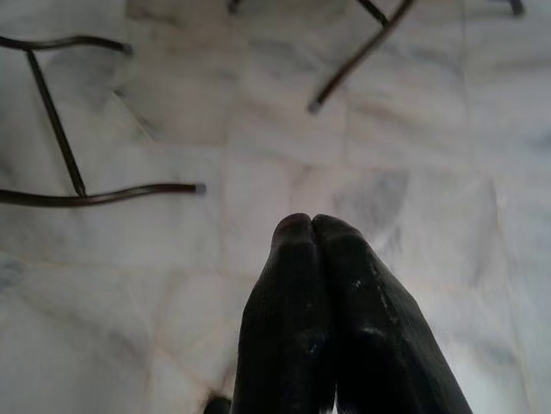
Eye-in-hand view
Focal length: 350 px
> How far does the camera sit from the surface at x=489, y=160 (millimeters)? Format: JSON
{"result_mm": 800}
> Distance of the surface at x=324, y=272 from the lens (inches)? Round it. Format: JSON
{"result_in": 3}
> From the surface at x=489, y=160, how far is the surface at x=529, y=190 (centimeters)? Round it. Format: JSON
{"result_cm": 11}
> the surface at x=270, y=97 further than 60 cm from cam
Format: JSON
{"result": true}
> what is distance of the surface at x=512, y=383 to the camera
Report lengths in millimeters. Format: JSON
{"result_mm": 628}
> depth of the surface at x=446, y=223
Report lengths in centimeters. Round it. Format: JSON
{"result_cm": 74}
